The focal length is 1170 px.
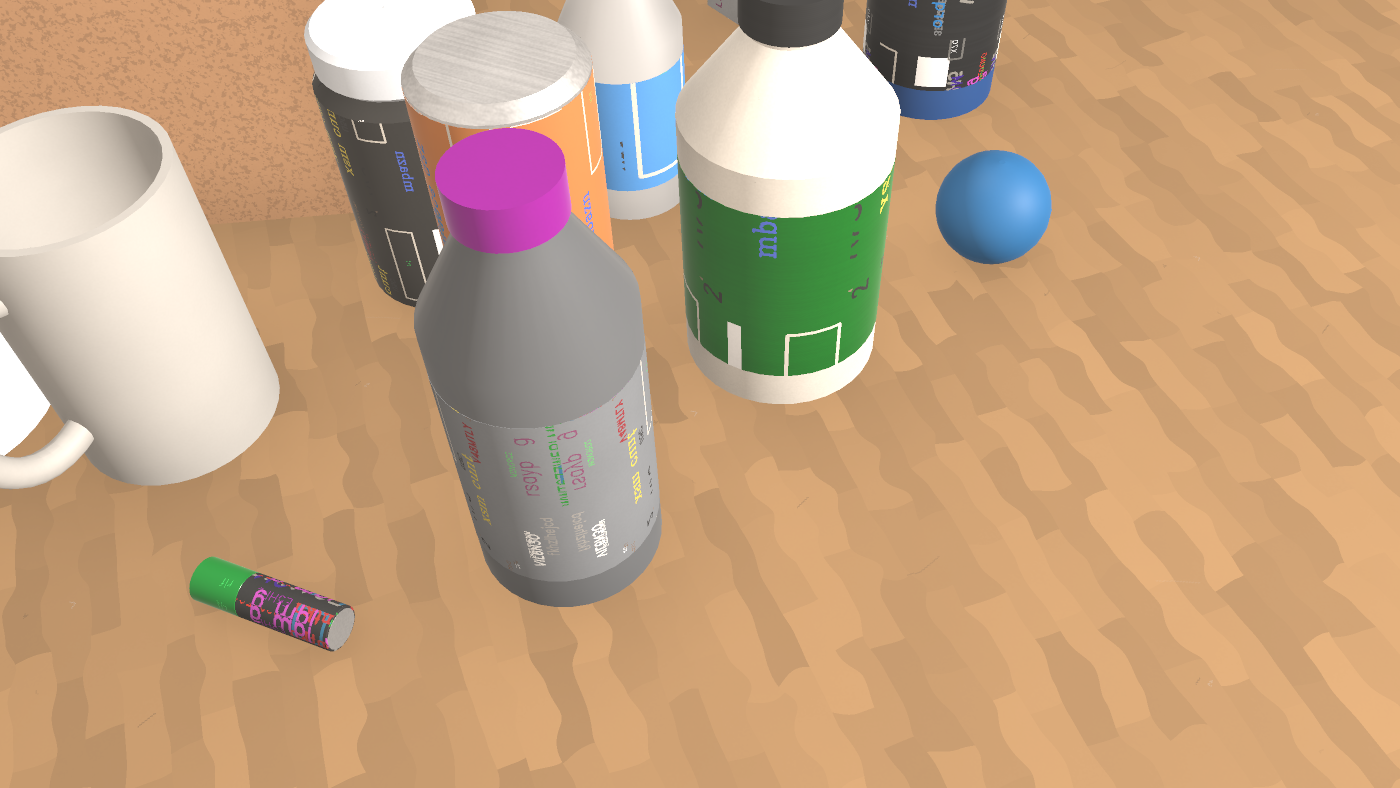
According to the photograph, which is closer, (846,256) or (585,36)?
(846,256)

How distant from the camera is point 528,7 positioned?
0.587 m

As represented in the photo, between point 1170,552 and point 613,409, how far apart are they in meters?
0.188

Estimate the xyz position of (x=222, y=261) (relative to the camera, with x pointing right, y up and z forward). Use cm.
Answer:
(-15.4, 4.3, 37.9)

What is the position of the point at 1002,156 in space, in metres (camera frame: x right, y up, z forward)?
(0.111, 0.087, 0.432)

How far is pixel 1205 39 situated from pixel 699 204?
32.3 cm

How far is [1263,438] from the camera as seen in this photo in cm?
39.7

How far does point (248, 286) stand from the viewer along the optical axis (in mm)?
461

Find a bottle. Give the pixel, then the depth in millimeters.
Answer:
(540, 375), 284 millimeters

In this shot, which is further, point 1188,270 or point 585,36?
point 1188,270

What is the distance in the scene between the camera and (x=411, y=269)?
0.426 m

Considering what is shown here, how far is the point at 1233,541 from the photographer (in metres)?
0.371

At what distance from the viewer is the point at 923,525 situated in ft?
1.240

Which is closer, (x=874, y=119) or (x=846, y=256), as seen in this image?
(x=874, y=119)

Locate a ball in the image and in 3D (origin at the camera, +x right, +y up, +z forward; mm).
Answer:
(993,207), at (106, 68, 425)

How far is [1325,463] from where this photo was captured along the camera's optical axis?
389mm

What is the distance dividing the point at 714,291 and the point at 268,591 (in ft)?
0.546

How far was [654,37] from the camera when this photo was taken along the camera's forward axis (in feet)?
1.390

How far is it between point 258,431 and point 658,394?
140 millimetres
